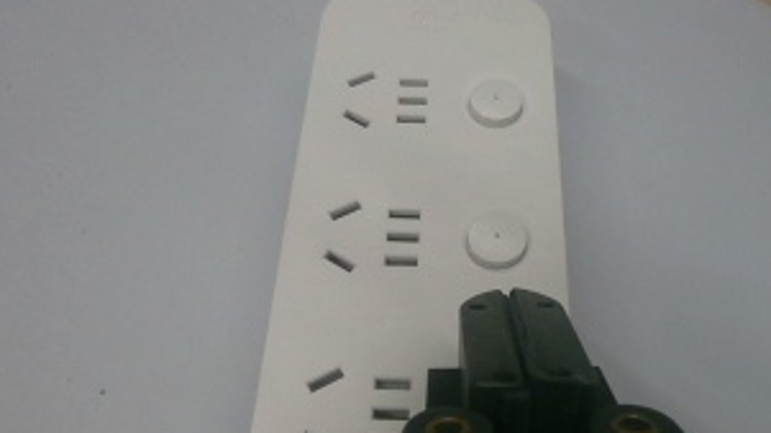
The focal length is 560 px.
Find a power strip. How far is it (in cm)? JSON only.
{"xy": [423, 208], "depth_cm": 13.5}
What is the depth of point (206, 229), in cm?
16.8
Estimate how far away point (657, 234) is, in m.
0.17
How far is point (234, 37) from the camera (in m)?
0.20
